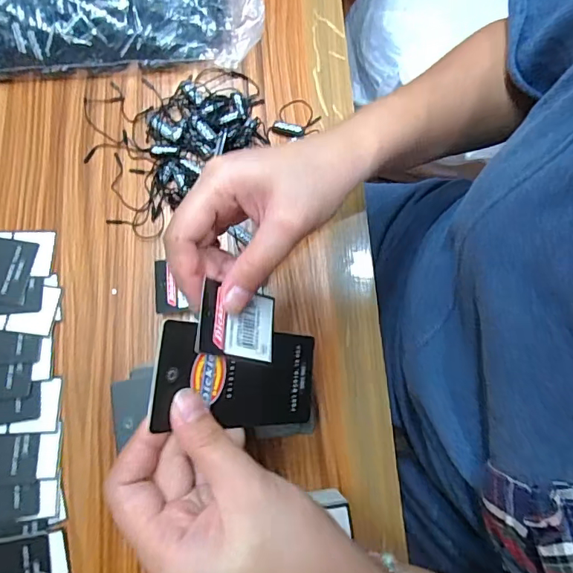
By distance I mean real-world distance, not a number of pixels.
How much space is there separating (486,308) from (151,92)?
1.016 ft

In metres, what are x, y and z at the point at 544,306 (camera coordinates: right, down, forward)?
(0.116, 0.007, 0.218)

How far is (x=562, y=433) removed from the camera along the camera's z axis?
20.8 cm

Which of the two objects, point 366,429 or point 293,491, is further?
point 366,429

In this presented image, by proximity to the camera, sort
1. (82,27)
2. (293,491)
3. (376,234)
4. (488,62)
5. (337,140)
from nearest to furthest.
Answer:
(293,491) → (337,140) → (488,62) → (82,27) → (376,234)

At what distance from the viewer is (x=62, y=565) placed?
1.034ft

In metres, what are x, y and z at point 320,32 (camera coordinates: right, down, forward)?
(0.031, -0.231, 0.389)

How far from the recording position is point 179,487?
0.214 m

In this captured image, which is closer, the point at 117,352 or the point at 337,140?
the point at 337,140

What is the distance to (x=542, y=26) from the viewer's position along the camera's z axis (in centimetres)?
26.7

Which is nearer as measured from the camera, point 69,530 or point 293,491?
point 293,491

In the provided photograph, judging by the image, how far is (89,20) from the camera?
0.337m

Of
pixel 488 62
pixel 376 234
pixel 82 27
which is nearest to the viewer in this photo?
pixel 488 62

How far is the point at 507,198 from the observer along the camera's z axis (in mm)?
231

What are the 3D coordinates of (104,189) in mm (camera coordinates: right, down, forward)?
(-148, -79, 354)

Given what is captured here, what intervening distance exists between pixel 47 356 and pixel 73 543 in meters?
0.121

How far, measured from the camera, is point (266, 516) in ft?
0.652

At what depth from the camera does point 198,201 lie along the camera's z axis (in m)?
0.218

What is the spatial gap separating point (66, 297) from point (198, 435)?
190 mm

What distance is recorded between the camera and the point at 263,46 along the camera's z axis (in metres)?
0.377

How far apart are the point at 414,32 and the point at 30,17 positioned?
0.788 meters

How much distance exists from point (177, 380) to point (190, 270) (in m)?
0.051

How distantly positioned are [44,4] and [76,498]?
36.8cm
